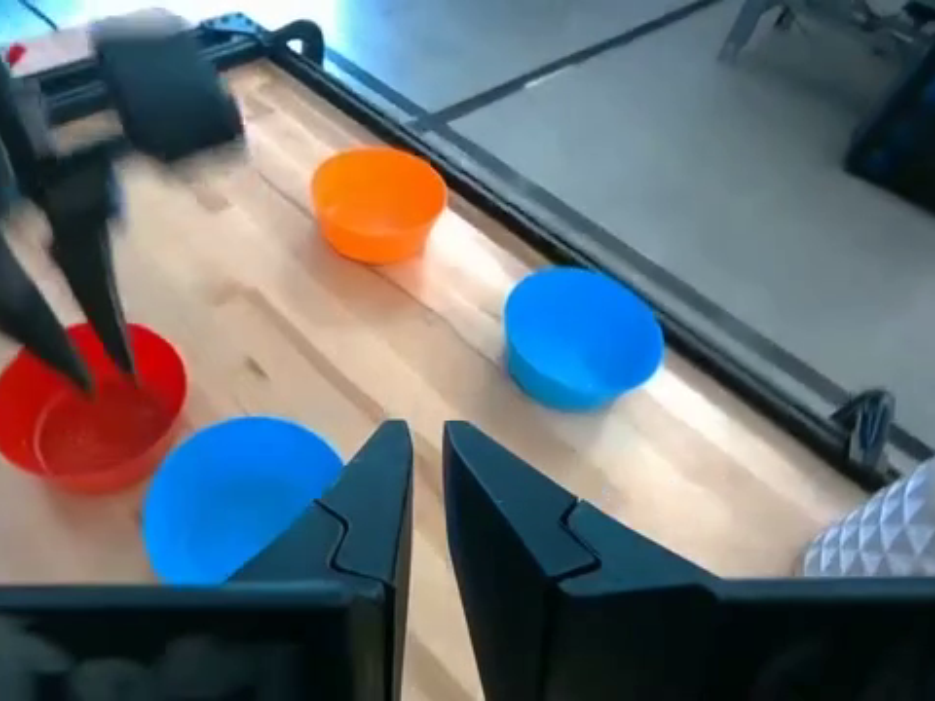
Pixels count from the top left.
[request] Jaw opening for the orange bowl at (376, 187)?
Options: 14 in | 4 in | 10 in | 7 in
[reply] 4 in
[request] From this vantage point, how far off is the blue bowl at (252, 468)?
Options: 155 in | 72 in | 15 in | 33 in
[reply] 15 in
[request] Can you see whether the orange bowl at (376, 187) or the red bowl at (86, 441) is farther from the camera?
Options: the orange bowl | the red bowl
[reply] the orange bowl
